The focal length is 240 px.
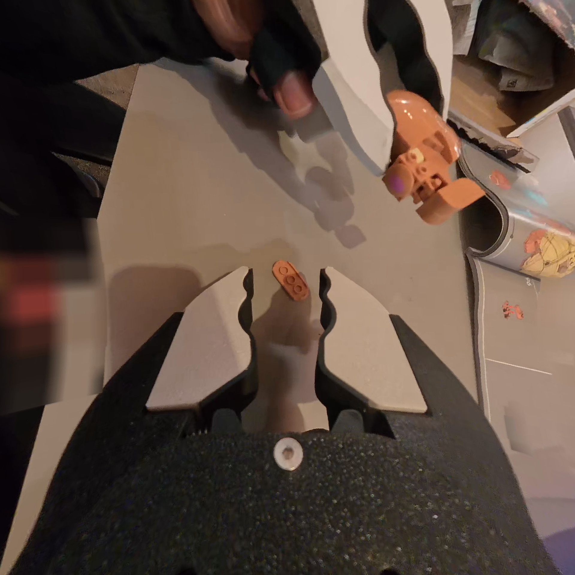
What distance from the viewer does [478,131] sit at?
0.263 metres

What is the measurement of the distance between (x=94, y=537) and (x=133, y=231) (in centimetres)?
14.5

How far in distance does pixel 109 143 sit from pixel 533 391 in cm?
46.9

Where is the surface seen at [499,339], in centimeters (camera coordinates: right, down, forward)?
(18.5, 4.5, 21.1)

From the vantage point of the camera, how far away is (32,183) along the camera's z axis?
0.136 meters

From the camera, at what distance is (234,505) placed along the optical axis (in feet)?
0.140

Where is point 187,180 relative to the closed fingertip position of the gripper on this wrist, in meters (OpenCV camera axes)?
(-0.068, -0.064, 0.022)

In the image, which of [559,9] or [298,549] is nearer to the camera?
[298,549]

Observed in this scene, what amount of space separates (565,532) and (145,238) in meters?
0.369

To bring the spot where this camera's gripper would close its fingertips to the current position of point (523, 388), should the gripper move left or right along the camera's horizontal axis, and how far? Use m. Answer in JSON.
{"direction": "right", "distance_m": 0.202}

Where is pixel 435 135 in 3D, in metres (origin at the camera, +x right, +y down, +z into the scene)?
(0.072, -0.074, 0.117)

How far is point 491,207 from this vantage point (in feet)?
0.874

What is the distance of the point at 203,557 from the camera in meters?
0.038

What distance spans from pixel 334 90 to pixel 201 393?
0.131 metres

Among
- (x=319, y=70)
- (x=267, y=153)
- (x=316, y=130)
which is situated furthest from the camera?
(x=267, y=153)

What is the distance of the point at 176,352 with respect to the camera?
0.076m

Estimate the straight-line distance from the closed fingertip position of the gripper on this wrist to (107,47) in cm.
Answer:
20.6

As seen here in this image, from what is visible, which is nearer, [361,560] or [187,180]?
[361,560]

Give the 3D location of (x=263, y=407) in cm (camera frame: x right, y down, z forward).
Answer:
(-1.4, 7.1, 14.3)

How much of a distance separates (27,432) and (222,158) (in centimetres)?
19.0

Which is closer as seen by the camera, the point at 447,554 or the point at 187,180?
the point at 447,554

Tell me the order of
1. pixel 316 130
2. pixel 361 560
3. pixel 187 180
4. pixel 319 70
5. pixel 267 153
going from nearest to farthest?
pixel 361 560 → pixel 319 70 → pixel 316 130 → pixel 187 180 → pixel 267 153

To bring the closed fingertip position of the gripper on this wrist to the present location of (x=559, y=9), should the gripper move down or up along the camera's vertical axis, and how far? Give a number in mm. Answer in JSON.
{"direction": "up", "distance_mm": 309}

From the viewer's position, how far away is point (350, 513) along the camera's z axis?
42mm

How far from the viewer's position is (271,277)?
6.54 inches

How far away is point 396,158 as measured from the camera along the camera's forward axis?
0.405ft
